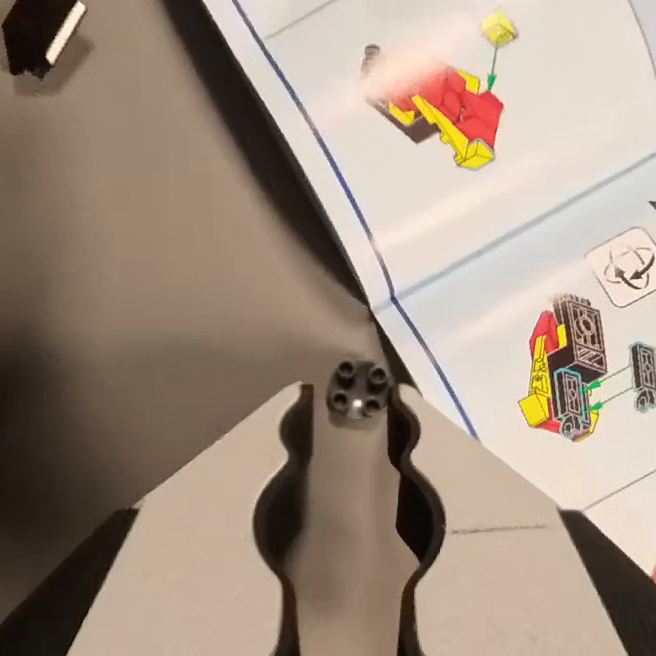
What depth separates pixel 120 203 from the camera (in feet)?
0.556

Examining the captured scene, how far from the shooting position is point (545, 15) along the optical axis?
0.496ft

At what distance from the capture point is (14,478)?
156mm

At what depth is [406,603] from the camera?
0.242 feet

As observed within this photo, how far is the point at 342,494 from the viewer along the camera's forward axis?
0.151 metres

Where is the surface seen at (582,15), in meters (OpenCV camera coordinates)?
(0.057, -0.066, 0.151)

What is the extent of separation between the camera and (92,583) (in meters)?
0.079

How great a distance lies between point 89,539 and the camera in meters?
0.087

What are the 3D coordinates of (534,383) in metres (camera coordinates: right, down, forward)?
(0.050, 0.015, 0.146)

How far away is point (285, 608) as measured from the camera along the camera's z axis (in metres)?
0.073

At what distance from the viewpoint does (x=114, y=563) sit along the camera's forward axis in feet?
0.268
